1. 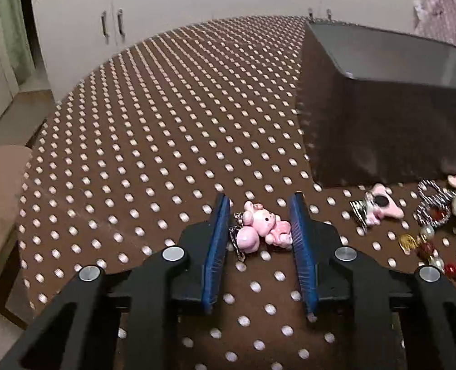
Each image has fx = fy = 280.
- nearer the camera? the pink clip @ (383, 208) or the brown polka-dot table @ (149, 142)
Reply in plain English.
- Between the brown polka-dot table @ (149, 142) and the pink clip @ (383, 208), the nearer to the camera turns out to be the pink clip.
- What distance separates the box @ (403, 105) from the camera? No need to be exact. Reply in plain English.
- In camera coordinates, the box @ (403, 105) has a depth of 11 centimeters.
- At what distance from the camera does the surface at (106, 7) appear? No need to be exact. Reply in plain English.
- The surface at (106, 7) is at a depth of 79 centimeters.
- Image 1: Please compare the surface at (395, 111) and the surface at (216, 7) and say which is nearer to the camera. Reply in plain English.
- Between the surface at (395, 111) and the surface at (216, 7), the lens is nearest to the surface at (395, 111).
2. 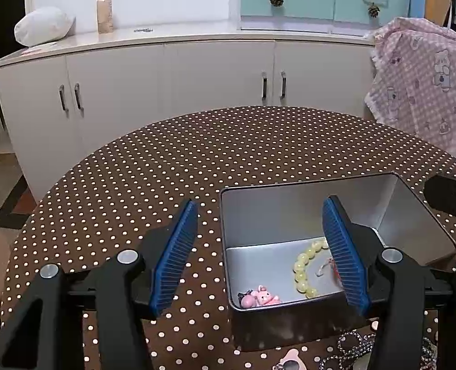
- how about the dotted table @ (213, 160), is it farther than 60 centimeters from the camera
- nope
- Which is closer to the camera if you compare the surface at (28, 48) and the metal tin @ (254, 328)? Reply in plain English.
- Between the surface at (28, 48) and the metal tin @ (254, 328), the one that comes first in depth is the metal tin @ (254, 328).
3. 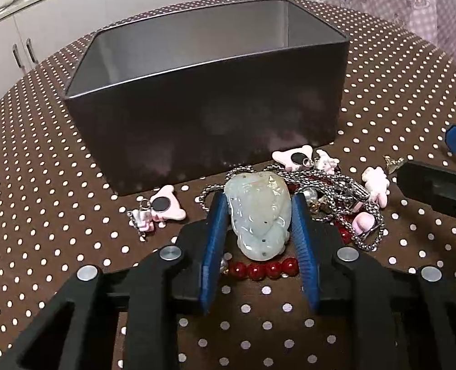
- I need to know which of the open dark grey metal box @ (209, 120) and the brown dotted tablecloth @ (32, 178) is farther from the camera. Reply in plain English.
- When the open dark grey metal box @ (209, 120) and the brown dotted tablecloth @ (32, 178) are compared by camera distance, the farther is the brown dotted tablecloth.
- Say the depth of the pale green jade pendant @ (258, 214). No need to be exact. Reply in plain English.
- The camera is separated from the pale green jade pendant @ (258, 214) by 12 centimeters.
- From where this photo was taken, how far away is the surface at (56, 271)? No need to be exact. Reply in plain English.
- The surface at (56, 271) appears at a camera distance of 13 centimeters.
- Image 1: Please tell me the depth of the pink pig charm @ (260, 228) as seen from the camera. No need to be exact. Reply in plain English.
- The distance between the camera and the pink pig charm @ (260, 228) comes out to 12 centimeters.
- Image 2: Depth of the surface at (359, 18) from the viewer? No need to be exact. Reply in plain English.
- The surface at (359, 18) has a depth from the camera of 87 centimeters.
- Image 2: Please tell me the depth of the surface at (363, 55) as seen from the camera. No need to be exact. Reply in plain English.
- The distance from the camera to the surface at (363, 55) is 88 centimeters.
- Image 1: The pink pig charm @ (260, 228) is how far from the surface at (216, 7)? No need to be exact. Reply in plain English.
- The 3D distance between the surface at (216, 7) and the pink pig charm @ (260, 228) comes to 91 centimeters.
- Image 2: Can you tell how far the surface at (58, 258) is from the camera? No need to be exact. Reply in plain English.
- The picture puts the surface at (58, 258) at a depth of 21 centimeters.
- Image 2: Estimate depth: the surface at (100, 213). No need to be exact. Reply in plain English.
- The surface at (100, 213) lies at roughly 26 centimeters from the camera.
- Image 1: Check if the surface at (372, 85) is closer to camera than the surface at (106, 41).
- yep
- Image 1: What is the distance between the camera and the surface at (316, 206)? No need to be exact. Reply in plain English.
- The distance from the camera to the surface at (316, 206) is 14 centimeters.
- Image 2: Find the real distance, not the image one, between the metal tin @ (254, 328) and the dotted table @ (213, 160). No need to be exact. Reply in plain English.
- Taking depth into account, the metal tin @ (254, 328) and the dotted table @ (213, 160) are 23 centimeters apart.
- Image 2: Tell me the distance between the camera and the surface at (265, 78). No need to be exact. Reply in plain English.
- The camera sees the surface at (265, 78) at a depth of 91 centimeters.
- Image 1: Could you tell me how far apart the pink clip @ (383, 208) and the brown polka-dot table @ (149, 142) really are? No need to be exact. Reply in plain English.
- The 3D distance between the pink clip @ (383, 208) and the brown polka-dot table @ (149, 142) comes to 15 centimeters.
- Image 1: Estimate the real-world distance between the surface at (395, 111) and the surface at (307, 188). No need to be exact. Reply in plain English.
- The Euclidean distance from the surface at (395, 111) to the surface at (307, 188) measures 6 centimeters.
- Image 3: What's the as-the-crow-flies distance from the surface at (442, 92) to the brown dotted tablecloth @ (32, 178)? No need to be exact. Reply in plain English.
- The segment joining the surface at (442, 92) and the brown dotted tablecloth @ (32, 178) has a length of 34 centimeters.
